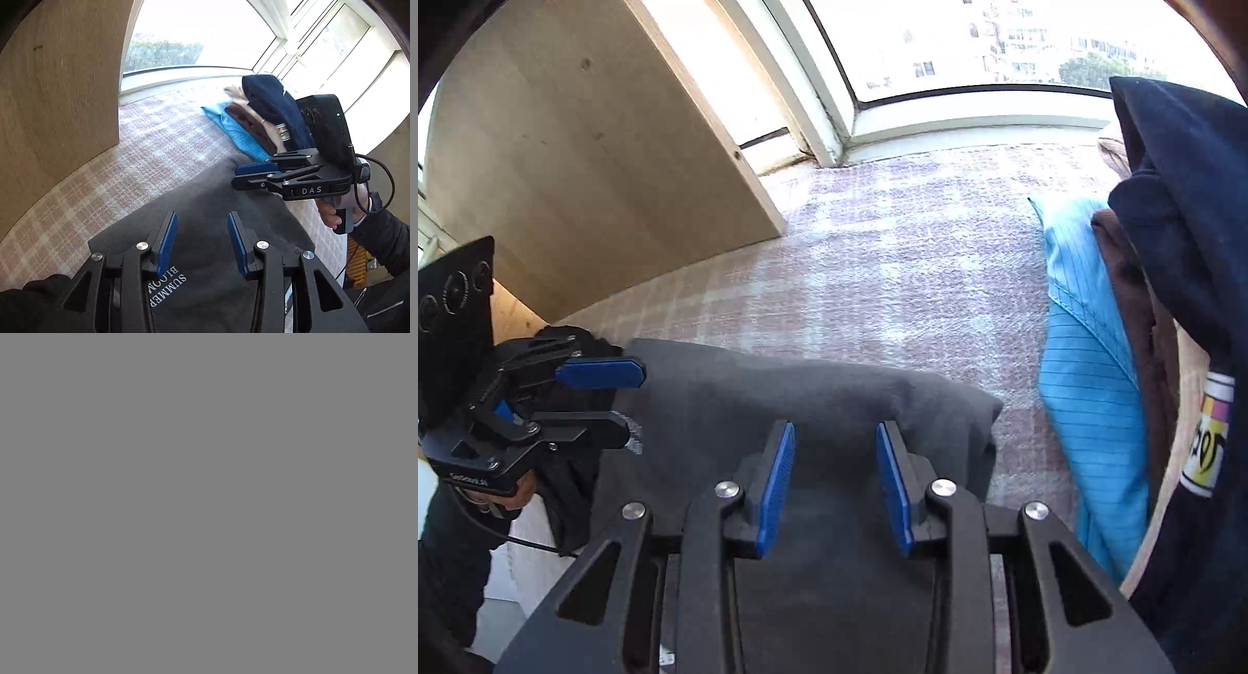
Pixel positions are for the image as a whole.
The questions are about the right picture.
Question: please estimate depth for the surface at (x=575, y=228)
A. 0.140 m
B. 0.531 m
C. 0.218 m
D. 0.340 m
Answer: C. 0.218 m

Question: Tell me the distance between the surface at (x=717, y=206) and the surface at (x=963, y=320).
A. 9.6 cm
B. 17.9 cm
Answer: B. 17.9 cm

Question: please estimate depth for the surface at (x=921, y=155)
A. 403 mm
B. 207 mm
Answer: B. 207 mm

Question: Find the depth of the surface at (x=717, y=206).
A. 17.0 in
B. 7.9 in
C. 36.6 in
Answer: B. 7.9 in

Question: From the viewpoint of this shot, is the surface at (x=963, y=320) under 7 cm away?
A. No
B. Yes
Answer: A. No

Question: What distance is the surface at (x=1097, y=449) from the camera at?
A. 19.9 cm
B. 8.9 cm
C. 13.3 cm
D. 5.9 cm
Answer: B. 8.9 cm

